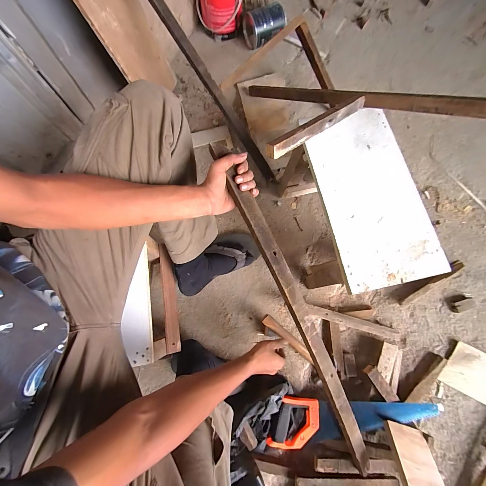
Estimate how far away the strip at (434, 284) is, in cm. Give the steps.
Edge pixels: (402, 306), (462, 262)
Real span ≈ 22.4 cm
Span in the image = sqrt((462 - 402)^2 + (306 - 262)^2) = 74 px
Focal length ≈ 240 px
Distance = focal length * real span / span in the image = 240 * 22.4 / 74 = 72.6 cm
